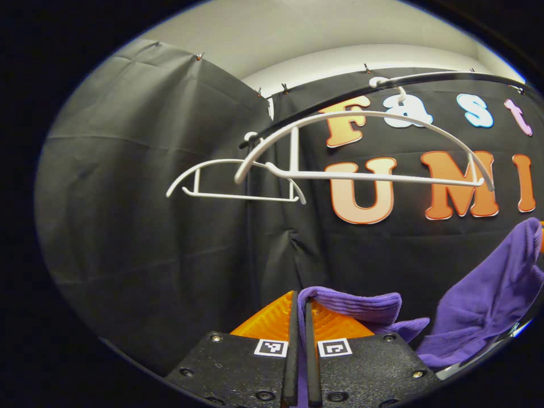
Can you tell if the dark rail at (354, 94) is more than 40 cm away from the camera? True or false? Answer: False
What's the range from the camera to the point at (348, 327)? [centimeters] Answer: Around 7.3 cm
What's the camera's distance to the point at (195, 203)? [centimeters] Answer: Around 55.9 cm
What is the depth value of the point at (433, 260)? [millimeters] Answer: Around 448 mm
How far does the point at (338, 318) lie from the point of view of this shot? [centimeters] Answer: Around 8.6 cm
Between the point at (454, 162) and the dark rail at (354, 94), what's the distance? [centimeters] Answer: Around 57.6 cm
